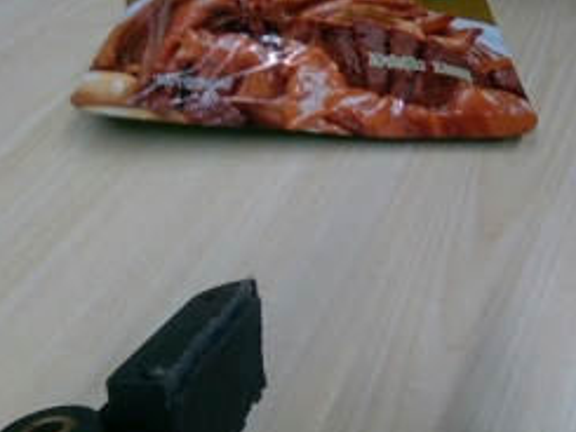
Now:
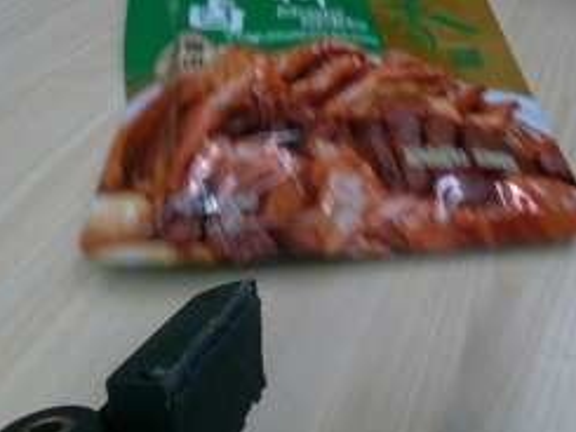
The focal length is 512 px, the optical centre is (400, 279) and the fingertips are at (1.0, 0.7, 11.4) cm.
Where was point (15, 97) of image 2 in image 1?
[16, 46]
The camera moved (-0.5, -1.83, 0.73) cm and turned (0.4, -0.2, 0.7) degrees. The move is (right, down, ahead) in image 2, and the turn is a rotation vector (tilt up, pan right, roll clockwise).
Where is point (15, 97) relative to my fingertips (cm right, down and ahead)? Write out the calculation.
In image 1: (16, 46)
Lens distortion: small
Without the rotation = (16, 46) rotated by (-0.4, 0.2, -0.7) degrees = (17, 56)
Parallax in y = 56 - 97 = -41 px
Pixels from centre = 56 - 279 = -223 px
Depth = (focal length * move down - pixels from centre * move ahead) / parallax = (512 * (-1.83) - (-223) * 0.73) / (-41) = (-936.96 - (-162.79)) / (-41) = -774.17 / (-41) = 18.9 cm
Right of the camera ≈ -14.4 cm
Down from the camera ≈ -6.8 cm
From the fingertips = (right, down, depth) - fingertips = (-14.4, -6.8, 18.9) - (1.0, 0.7, 11.4) = (-15.4, -7.5, 7.5) cm
Between the fingers? no
